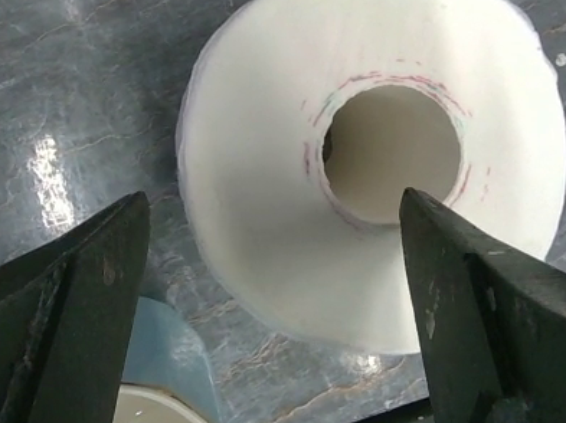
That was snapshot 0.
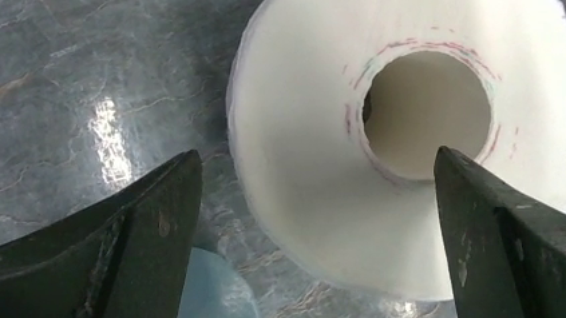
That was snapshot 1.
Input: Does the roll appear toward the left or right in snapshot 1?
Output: Right
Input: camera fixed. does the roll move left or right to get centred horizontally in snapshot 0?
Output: Left
